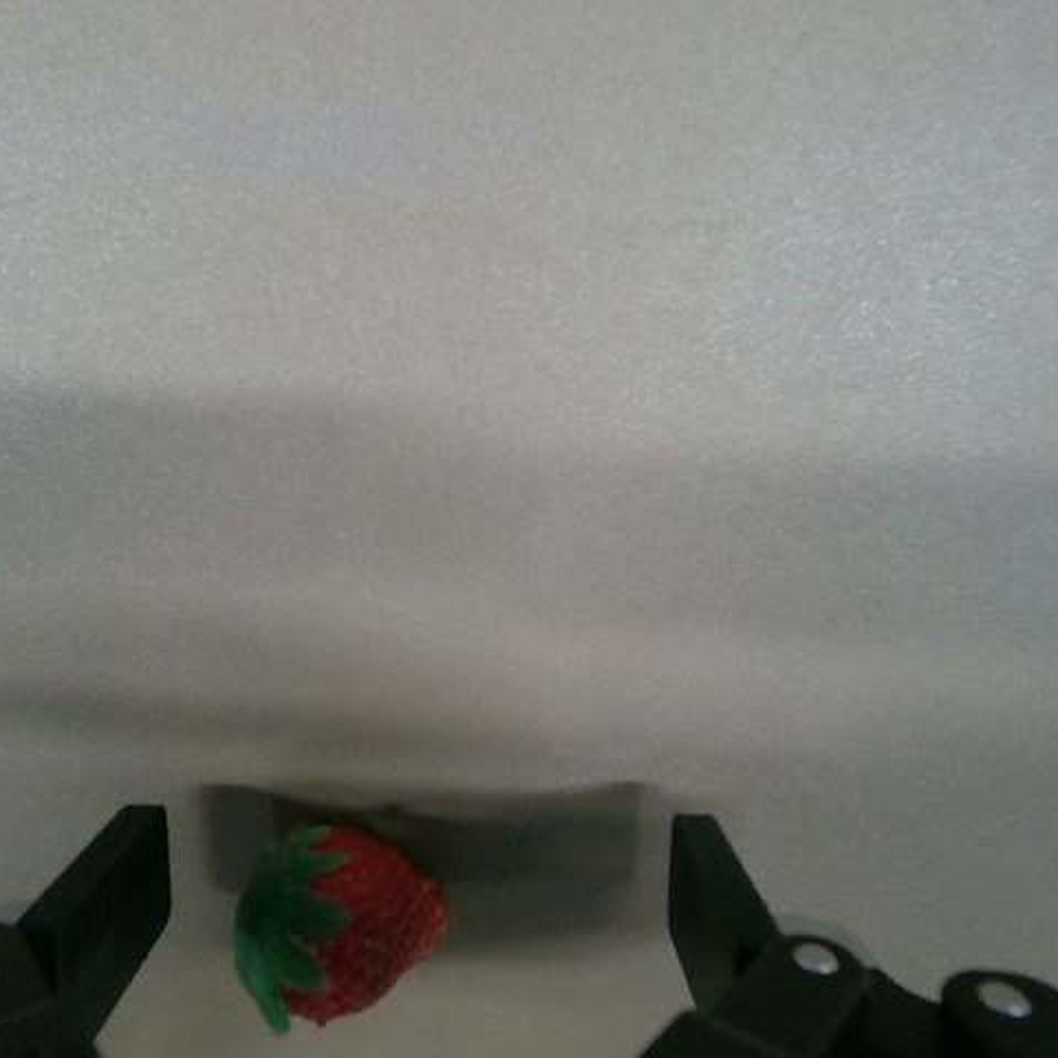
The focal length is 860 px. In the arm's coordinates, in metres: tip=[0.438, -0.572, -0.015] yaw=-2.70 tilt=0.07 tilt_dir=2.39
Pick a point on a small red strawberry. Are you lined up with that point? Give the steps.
Small red strawberry: pixel (338, 913)
Going straight down, the gripper lands at: (420, 861)
Offset right in the picture ~ -0.012 m
Offset up in the picture ~ 0.007 m, ignoring height (the point only appears below the landing spot because of the viewpoint)
Picture right, in the arm's axes = (cos(yaw), sin(yaw)) = (cos(-2.70), sin(-2.70)) = (-0.904, -0.427)
Picture up, in the arm's axes = (-sin(yaw), cos(yaw)) = (0.427, -0.904)
Move = offset right * picture right + offset up * picture up = -0.012 * (-0.904, -0.427) + 0.007 * (0.427, -0.904) = (0.014, -0.001) m
Target = tip + move = (0.438, -0.572) + (0.014, -0.001) = (0.452, -0.573) m
Distance to move = sqrt(0.014**2 + (-0.001)**2) = 0.014 m
Lined up (within 0.02 m)? 0.014 < 0.02, so yes
